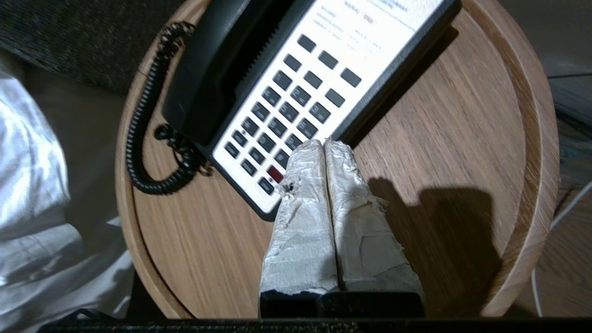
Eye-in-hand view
Estimate the camera's range to point column 312, row 252.
0.077 metres.
Distance from camera: which is greater, point column 248, row 151 or point column 336, row 168?
Point column 248, row 151.
I need to know which is nearer the camera, point column 390, row 146 or point column 141, row 237.
Point column 390, row 146.
